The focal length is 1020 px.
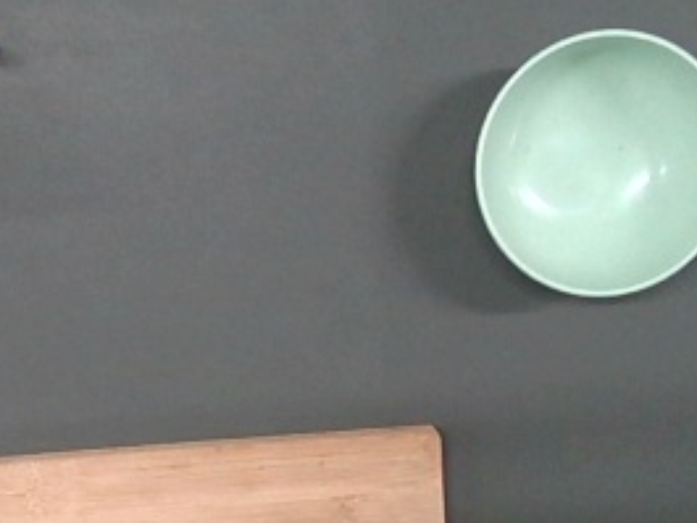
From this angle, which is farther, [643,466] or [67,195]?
[643,466]

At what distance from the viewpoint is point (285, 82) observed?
580 millimetres

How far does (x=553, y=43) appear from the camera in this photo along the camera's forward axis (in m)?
0.592

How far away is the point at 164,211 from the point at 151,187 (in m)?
0.015

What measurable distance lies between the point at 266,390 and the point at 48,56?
0.740 feet

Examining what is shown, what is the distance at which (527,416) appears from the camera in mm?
610

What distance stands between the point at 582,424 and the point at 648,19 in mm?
231

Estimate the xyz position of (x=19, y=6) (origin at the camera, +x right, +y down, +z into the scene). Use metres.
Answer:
(-0.182, -0.141, 0.562)

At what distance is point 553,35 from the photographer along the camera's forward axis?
592mm

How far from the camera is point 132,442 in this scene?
59.0cm

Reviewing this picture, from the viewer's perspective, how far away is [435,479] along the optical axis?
0.594m

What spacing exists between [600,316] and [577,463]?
89 millimetres

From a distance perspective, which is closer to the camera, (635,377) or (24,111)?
(24,111)

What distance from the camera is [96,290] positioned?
580 mm

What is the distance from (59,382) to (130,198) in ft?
0.380

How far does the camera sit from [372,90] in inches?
23.02

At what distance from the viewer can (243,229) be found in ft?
1.918

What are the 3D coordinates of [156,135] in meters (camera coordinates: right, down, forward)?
(-0.109, -0.071, 0.575)

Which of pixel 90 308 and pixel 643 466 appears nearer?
pixel 90 308

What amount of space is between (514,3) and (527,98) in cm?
5.7

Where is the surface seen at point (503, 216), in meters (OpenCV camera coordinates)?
(0.083, -0.023, 0.572)
